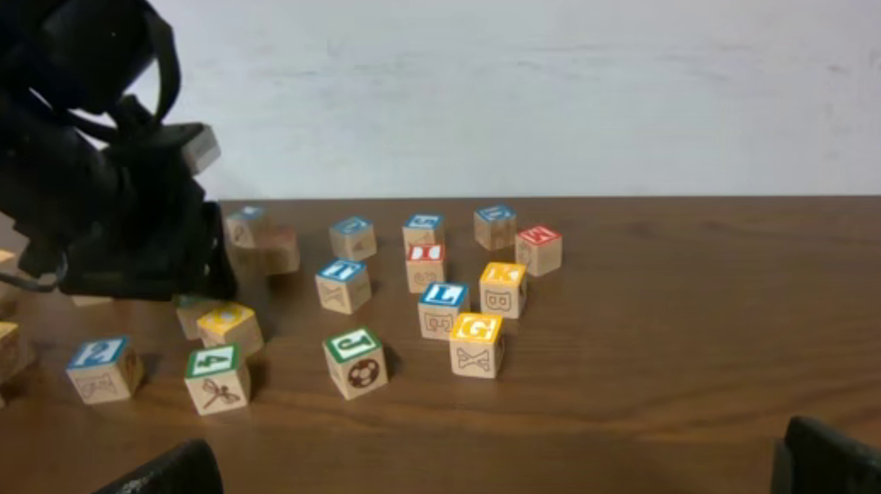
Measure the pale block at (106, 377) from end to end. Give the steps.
Actual span ~ 4.0 cm
Opposite edges: (101, 339), (109, 400)
Apparent span = sqrt((109 - 101)**2 + (400 - 339)**2) = 62 px
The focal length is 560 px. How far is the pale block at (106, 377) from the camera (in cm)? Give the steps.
Depth = focal length * actual span / apparent span = 560 * 4.0 / 62 = 36.1 cm
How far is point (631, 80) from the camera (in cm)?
54.6
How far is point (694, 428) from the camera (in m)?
0.317
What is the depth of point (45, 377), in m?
0.382
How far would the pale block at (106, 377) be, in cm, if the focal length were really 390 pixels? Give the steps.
Depth = focal length * actual span / apparent span = 390 * 4.0 / 62 = 25.2 cm
